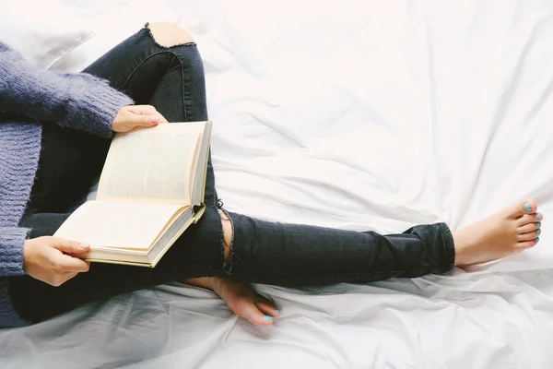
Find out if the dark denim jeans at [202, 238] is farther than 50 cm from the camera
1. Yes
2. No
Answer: 1
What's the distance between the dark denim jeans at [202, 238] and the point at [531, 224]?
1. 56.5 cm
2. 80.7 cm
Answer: 1
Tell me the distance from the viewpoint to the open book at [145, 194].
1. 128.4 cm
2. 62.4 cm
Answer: 1
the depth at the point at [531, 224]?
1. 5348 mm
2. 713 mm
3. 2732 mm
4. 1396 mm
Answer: 4
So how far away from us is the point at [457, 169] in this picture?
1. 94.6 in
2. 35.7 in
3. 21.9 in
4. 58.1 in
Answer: 4
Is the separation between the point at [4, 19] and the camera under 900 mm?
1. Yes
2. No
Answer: 2
